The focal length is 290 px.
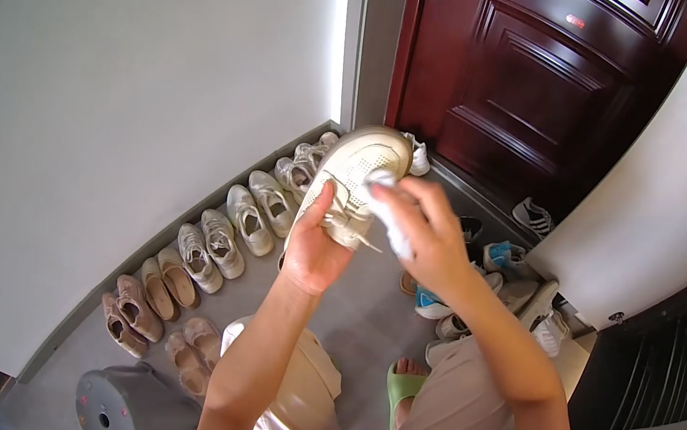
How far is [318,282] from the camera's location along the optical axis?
1.070 feet

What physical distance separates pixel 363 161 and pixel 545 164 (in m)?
0.845

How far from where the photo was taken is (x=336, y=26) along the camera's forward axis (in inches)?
31.31

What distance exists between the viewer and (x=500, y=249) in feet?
2.510

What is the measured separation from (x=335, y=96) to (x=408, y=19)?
0.393m

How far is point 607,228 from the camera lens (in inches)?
18.24

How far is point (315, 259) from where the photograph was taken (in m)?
0.325

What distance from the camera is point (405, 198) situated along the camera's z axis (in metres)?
0.288

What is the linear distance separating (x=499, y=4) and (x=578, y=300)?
35.60 inches

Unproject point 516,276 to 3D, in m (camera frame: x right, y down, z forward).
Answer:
(0.578, 0.219, 0.858)

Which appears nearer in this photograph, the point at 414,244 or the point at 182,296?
the point at 414,244

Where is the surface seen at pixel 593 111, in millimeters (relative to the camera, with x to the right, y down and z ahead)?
(731, -297, 588)

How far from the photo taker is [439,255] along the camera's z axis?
27.5 centimetres

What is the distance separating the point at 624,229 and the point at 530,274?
17.13 inches

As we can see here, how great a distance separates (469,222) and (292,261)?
2.591ft

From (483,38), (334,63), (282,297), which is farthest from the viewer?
(334,63)

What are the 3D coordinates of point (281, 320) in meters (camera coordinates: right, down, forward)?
(-0.074, 0.122, 0.320)

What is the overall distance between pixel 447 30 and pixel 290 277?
0.877 metres

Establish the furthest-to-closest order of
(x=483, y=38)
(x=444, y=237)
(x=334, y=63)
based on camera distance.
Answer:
(x=334, y=63), (x=483, y=38), (x=444, y=237)

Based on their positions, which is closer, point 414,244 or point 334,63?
point 414,244

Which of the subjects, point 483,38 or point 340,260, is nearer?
point 340,260

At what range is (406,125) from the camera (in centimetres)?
115.2

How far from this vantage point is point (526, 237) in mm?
959
